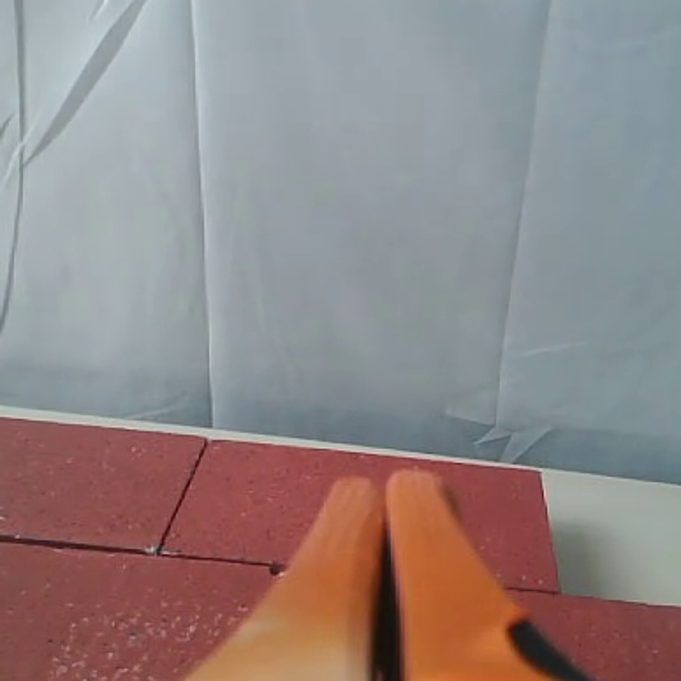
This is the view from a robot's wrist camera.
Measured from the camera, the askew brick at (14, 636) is 45 centimeters away.
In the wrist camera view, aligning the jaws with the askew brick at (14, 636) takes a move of 19 centimeters to the left and 24 centimeters down.
